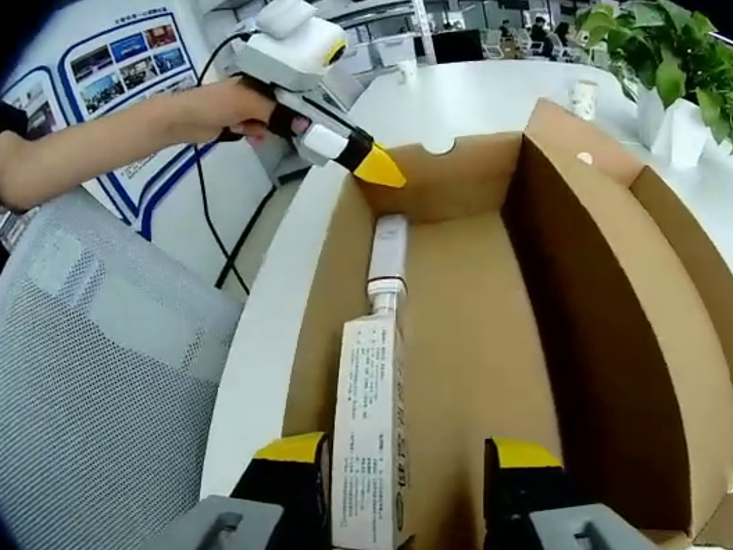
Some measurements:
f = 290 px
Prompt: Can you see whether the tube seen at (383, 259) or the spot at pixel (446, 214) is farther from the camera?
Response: Looks like the spot at pixel (446, 214).

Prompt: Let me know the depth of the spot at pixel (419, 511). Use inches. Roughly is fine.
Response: That's 5 inches.

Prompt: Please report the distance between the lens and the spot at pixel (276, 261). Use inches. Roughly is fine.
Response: It's 13 inches away.

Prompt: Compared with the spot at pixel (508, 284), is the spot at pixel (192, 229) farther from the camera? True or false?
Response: True

